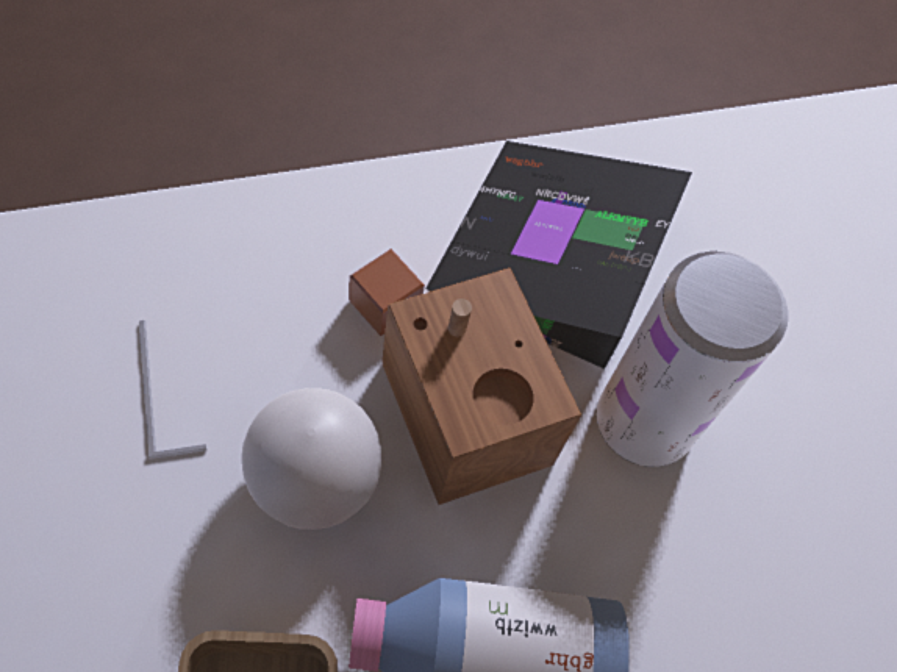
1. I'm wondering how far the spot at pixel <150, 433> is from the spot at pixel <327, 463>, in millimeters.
114 millimetres
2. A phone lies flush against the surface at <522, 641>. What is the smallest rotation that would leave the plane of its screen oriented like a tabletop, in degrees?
1°
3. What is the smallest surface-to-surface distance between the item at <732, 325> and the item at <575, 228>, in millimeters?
9 millimetres
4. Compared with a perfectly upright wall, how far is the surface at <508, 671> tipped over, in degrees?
64°
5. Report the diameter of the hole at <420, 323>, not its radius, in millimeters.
7 millimetres
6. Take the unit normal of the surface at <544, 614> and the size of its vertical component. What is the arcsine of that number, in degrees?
63°
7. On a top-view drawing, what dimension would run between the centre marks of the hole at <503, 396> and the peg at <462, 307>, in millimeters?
40 millimetres
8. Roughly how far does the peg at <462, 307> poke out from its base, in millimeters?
21 millimetres
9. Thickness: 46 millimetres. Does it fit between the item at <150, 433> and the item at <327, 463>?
nope
